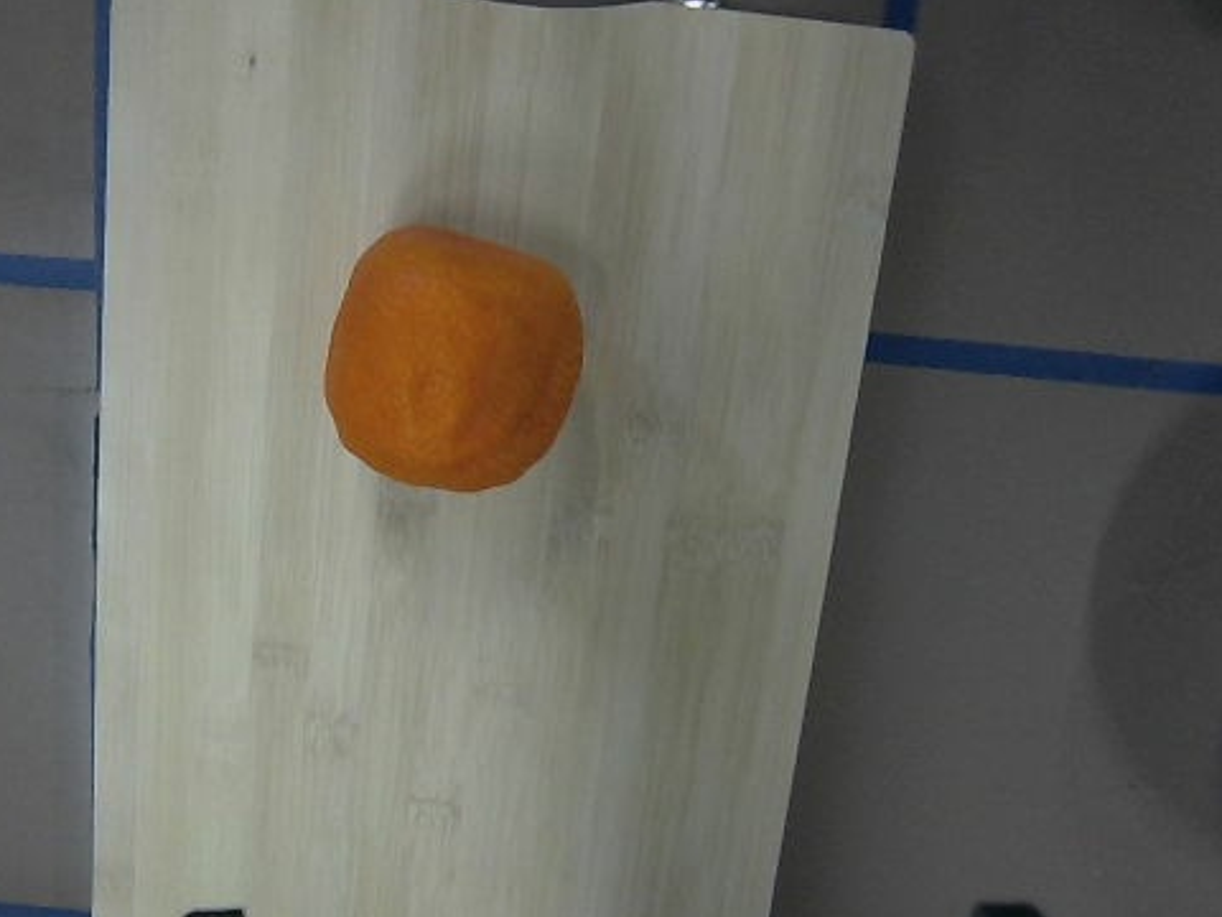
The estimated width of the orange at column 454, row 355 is 6.8 cm.
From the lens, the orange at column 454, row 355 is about 31.1 cm away.
